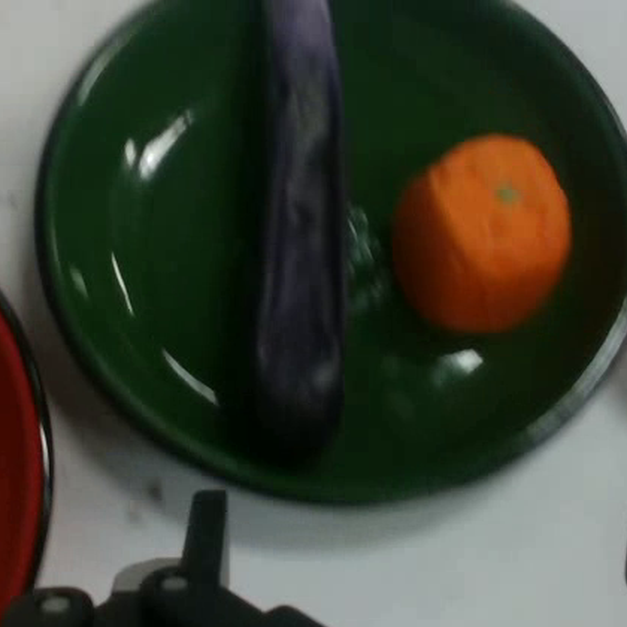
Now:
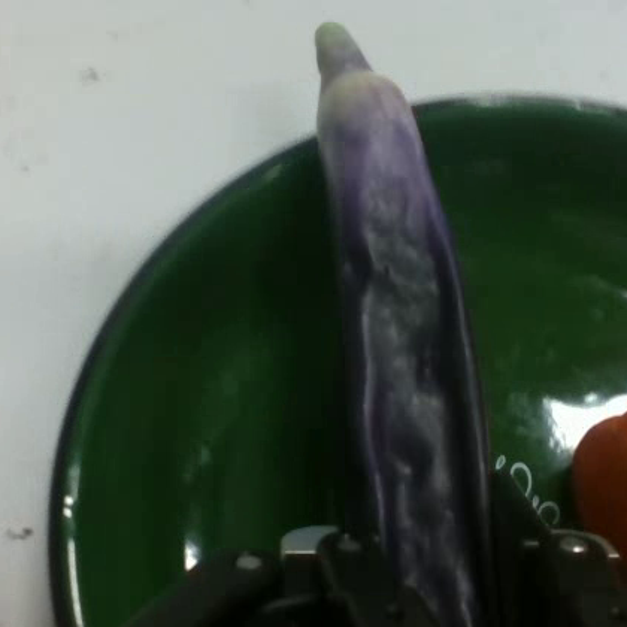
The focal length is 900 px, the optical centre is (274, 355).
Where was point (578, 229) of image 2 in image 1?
[434, 55]
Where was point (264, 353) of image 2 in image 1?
[197, 97]
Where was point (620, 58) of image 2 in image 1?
out of view
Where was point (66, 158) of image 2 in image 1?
out of view
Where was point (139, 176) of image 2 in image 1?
out of view
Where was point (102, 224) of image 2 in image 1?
out of view
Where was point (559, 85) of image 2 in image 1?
out of view
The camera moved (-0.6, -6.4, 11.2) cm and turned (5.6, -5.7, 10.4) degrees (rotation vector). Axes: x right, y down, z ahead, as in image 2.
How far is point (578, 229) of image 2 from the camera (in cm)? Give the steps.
Match in image 1: (434, 55)
Lens distortion: small
With the camera's turn undone = (434, 55) rotated by (-5.6, 5.7, -10.4) degrees = (473, 113)
Parallax in y = 113 - 229 = -116 px
Pixels from centre = 113 - 355 = -242 px
Depth = (focal length * move down - pixels from centre * move ahead) / parallax = (900 * (-6.4) - (-242) * 11.2) / (-116) = (-5760 - (-2710.4)) / (-116) = -3049.6 / (-116) = 26.3 cm
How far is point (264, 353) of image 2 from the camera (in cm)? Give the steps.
Match in image 1: (197, 97)
Lens distortion: small
With the camera's turn undone = (197, 97) rotated by (-5.6, 5.7, -10.4) degrees = (251, 200)
Parallax in y = 200 - 353 = -153 px
Pixels from centre = 200 - 355 = -155 px
Depth = (focal length * move down - pixels from centre * move ahead) / parallax = (900 * (-6.4) - (-155) * 11.2) / (-153) = (-5760 - (-1736)) / (-153) = -4024 / (-153) = 26.3 cm
